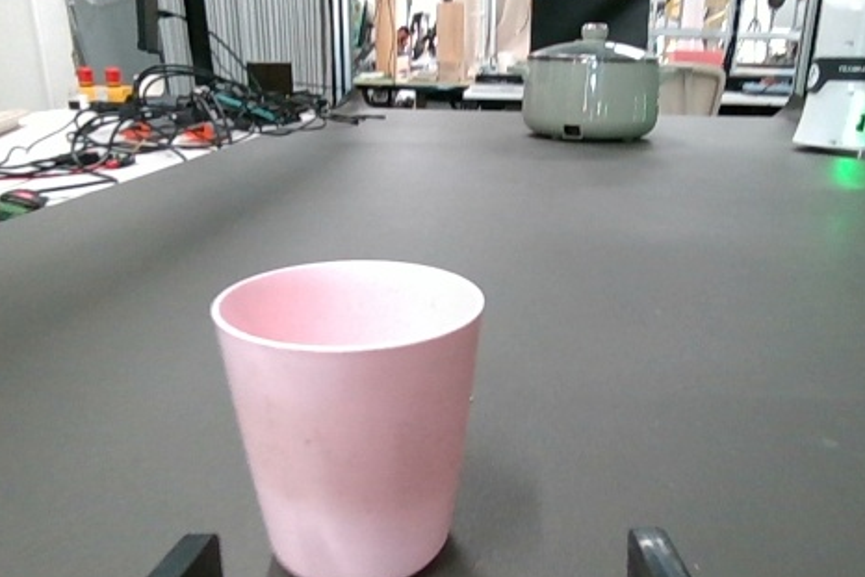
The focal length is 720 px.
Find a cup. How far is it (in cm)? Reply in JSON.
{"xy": [351, 420], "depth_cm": 17.7}
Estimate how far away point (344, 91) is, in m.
1.90
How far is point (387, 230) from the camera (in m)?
0.62
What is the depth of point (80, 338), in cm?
38.1
